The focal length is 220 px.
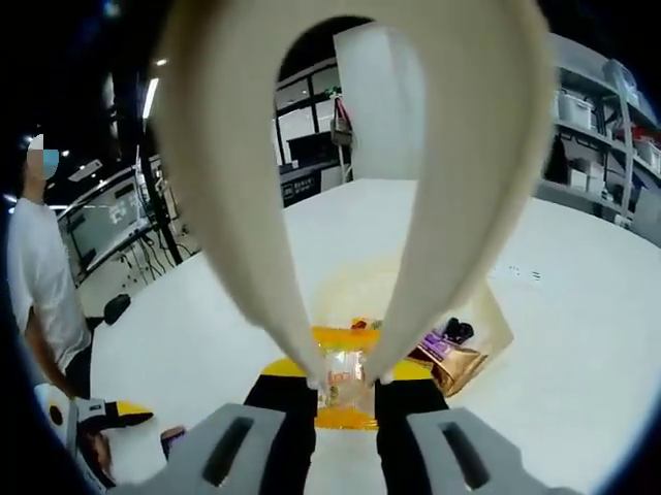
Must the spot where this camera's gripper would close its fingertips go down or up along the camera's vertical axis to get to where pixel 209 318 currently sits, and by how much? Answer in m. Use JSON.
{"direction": "down", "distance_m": 0.035}

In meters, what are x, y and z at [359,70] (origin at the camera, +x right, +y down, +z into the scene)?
(0.200, -2.071, 1.756)

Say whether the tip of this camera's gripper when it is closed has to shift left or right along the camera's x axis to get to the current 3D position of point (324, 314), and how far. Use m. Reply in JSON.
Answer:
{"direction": "left", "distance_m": 0.032}

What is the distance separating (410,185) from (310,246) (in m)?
0.547

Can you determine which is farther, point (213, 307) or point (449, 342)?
point (213, 307)

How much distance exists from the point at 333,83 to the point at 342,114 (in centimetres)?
117.1

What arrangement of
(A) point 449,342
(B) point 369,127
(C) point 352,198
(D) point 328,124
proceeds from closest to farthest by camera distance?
1. (A) point 449,342
2. (C) point 352,198
3. (B) point 369,127
4. (D) point 328,124

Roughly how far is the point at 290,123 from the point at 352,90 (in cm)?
182.3

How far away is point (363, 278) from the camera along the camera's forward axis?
0.290m

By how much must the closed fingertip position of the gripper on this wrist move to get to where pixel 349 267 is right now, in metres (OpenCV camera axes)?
(0.001, -0.039, 0.212)

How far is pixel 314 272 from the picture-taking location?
34.0 centimetres

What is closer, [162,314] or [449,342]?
[449,342]

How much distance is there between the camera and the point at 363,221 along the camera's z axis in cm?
50.1

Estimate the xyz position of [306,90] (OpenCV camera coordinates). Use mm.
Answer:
(-599, -2804, 2841)

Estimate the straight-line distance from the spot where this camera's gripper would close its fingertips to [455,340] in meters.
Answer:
0.098

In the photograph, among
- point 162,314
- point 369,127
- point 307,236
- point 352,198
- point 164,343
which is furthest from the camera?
point 369,127

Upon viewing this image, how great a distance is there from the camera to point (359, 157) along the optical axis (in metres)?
2.342

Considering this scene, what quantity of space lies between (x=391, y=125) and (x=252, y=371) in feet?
7.839

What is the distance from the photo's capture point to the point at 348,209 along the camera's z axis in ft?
1.945

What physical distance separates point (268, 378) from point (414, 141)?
2501mm

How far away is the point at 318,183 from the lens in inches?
87.28

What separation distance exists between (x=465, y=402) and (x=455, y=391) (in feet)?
0.147

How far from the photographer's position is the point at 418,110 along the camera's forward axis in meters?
1.877

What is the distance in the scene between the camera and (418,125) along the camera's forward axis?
1.963m

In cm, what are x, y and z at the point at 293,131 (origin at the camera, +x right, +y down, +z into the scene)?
(-85.8, -224.6, 337.3)

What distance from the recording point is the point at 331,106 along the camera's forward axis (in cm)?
280.1

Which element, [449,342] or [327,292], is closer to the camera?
[449,342]
